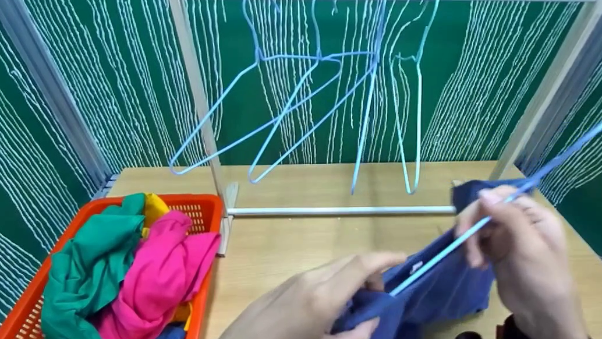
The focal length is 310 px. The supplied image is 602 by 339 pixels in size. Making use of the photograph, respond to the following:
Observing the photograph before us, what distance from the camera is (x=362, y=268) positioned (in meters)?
0.228

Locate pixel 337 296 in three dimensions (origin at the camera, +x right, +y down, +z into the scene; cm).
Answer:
(2.6, 9.1, 21.6)

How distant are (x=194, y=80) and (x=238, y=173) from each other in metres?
0.352

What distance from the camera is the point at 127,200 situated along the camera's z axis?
0.574 m

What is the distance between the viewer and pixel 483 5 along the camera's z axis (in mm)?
628

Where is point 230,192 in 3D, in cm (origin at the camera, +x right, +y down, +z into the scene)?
(-17.6, 5.8, 76.7)

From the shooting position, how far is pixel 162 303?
16.82 inches

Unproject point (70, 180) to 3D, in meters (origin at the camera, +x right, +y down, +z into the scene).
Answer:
(-0.578, 0.027, 0.782)

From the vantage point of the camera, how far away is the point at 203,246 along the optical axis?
0.499 m

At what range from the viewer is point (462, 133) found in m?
0.840

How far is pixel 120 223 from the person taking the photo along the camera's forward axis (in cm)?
42.2

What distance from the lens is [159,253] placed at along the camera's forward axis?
0.434 meters

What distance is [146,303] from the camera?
1.372 feet
